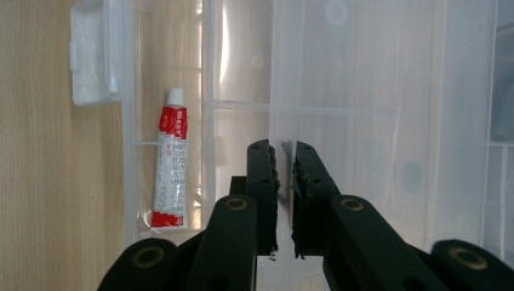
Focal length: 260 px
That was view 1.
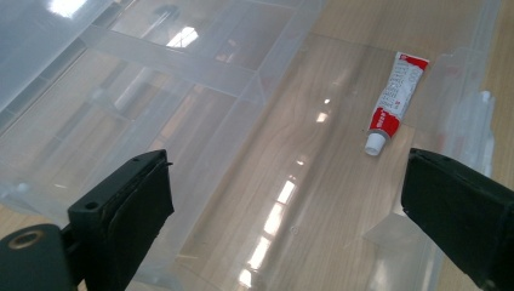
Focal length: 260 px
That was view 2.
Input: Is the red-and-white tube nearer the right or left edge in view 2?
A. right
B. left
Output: A
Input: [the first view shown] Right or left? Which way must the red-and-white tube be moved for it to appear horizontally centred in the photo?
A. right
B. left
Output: A
